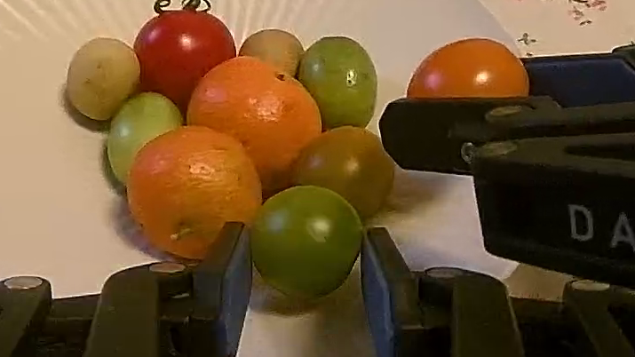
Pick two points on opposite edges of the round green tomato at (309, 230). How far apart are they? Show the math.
True size ≈ 2.6 cm
Edges: (281, 292), (328, 190)
Size in the image = √((328 − 281)² + (292 − 190)²) = 112 px
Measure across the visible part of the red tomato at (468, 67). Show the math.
True size ≈ 2.9 cm
Edges: (417, 68), (524, 67)
Size in the image = √((524 − 417)² + (68 − 67)²) = 107 px
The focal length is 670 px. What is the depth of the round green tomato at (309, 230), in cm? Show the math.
Depth = focal length × true size / size in the image = 670 × 2.6 / 112 = 15.6 cm
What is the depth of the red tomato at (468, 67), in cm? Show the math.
Depth = focal length × true size / size in the image = 670 × 2.9 / 107 = 18.2 cm
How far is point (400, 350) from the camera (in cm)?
9.6
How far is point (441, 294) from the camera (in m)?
0.101
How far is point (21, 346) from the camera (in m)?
0.078
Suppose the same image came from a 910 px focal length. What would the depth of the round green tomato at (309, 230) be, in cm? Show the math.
Depth = focal length × true size / size in the image = 910 × 2.6 / 112 = 21.1 cm
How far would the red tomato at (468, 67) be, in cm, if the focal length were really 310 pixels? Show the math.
Depth = focal length × true size / size in the image = 310 × 2.9 / 107 = 8.4 cm
